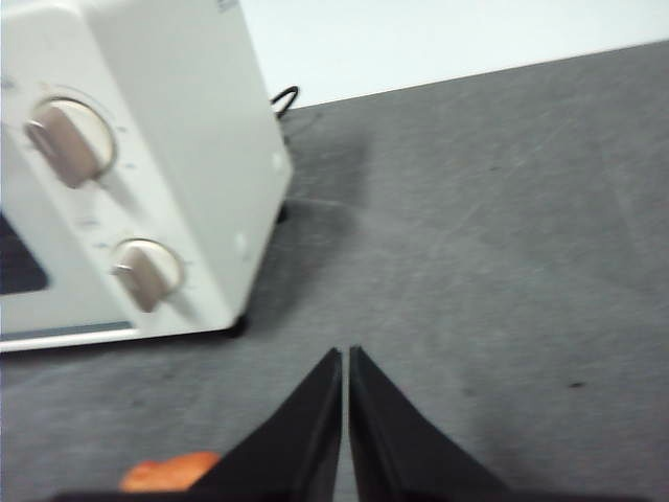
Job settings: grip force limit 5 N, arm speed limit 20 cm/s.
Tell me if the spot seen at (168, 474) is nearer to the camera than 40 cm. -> Yes
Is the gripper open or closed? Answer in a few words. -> Closed, or very nearly so.
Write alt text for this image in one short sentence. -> A white appliance with two knobs sits on a dark grey countertop, with a black gripper and an orange object in the foreground.
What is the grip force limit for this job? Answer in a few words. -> 5 N
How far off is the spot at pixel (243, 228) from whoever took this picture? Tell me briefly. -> Looks like 30.9 cm.
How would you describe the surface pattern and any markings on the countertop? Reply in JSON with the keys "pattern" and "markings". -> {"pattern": "mottled", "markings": "faint light scuffs and a small dark spot"}
